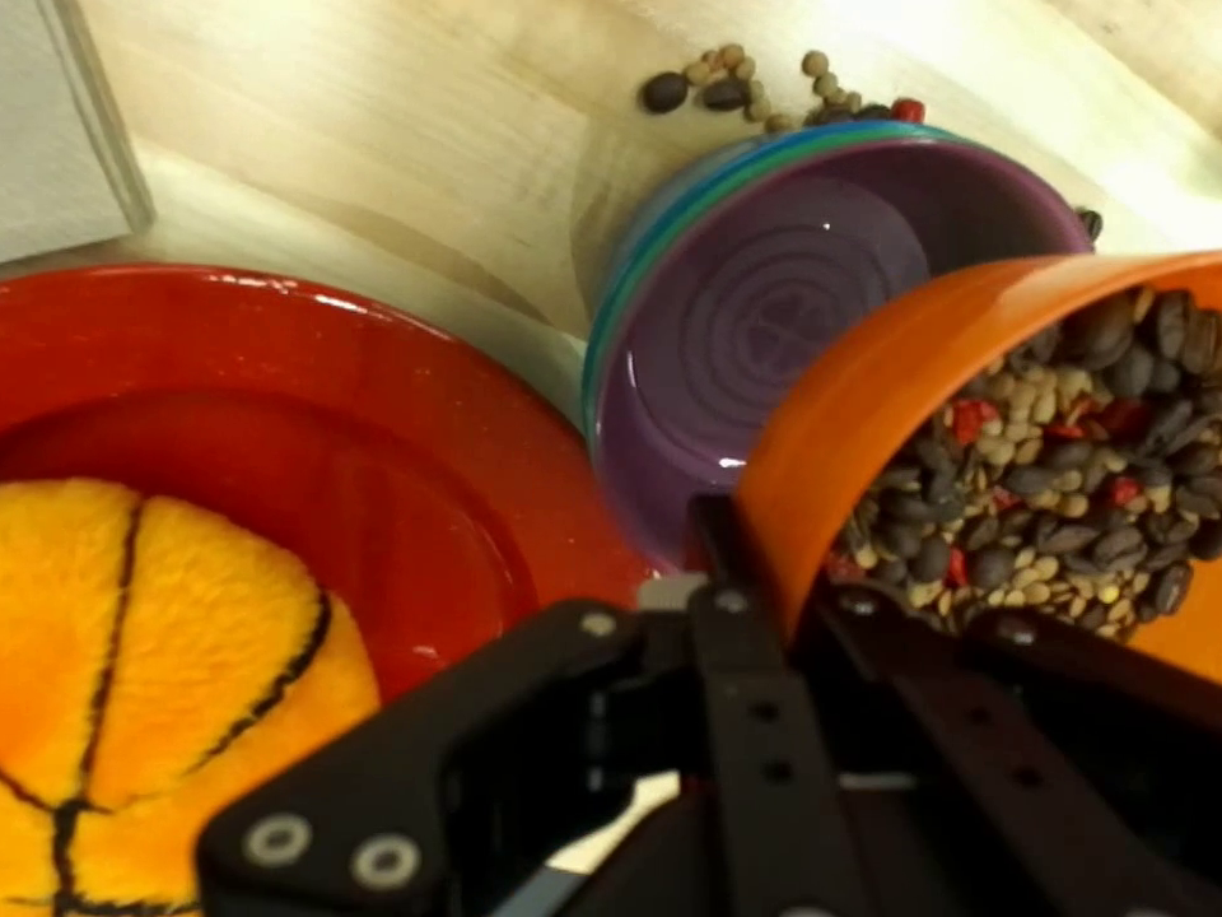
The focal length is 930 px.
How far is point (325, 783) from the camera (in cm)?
9.0
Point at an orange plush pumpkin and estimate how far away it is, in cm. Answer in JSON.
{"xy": [63, 660], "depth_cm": 18.2}
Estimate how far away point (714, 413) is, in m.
0.258
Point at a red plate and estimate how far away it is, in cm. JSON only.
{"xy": [238, 390], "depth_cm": 23.3}
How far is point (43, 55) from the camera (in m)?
0.192
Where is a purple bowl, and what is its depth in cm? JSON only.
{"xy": [895, 212], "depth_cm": 23.5}
